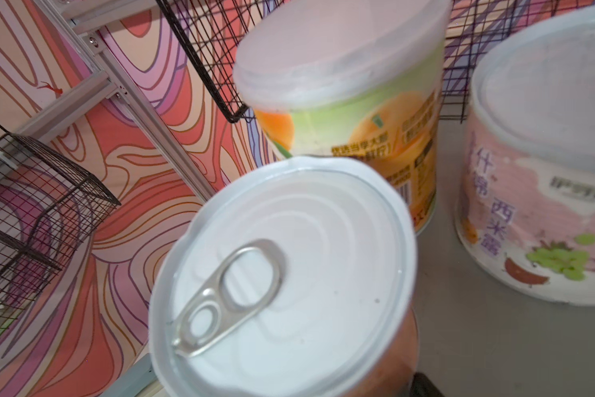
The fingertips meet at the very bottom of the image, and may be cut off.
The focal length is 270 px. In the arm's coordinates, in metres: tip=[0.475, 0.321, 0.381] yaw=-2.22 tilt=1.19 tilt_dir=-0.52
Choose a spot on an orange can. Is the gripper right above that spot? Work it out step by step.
Orange can: at (280, 287)
Going straight down, the gripper lands at: (313, 389)
Offset right in the image: about 0.005 m, ignoring height (the point only appears left of the landing spot because of the viewpoint)
Offset up in the image: about 0.012 m
Image right, in the arm's axes = (cos(yaw), sin(yaw)) = (cos(-2.22), sin(-2.22)) = (-0.605, -0.797)
Image up, in the arm's axes = (-sin(yaw), cos(yaw)) = (0.797, -0.605)
Move = offset right * image right + offset up * image up = 0.005 * (-0.605, -0.797) + 0.012 * (0.797, -0.605) = (0.007, -0.011) m
Goal = tip + move = (0.475, 0.321) + (0.007, -0.011) = (0.482, 0.310) m
Length of the move = sqrt(0.007^2 + (-0.011)^2) = 0.013 m
Lined up (within 0.02 m)? 0.013 < 0.02, so yes
